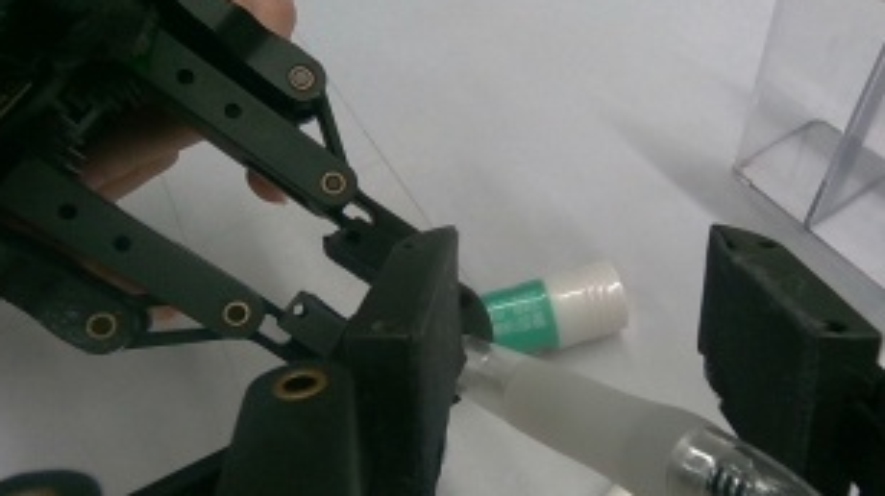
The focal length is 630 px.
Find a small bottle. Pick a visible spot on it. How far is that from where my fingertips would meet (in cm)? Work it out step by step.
Where the fingertips would meet: at (575, 277), depth ≈ 11.2 cm
Small bottle: at (560, 310), depth ≈ 20.9 cm
Forward = object depth - fingertip depth = 20.9 - 11.2 = 9.7 cm
Right of the fingertips ≈ 0.3 cm
Down from the fingertips ≈ 1.6 cm
Distance = √(forward² + right² + down²) = √(9.7² + 0.3² + 1.6²) = 9.8 cm
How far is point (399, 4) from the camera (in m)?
0.371
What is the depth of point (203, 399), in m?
0.223
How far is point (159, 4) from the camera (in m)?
0.119
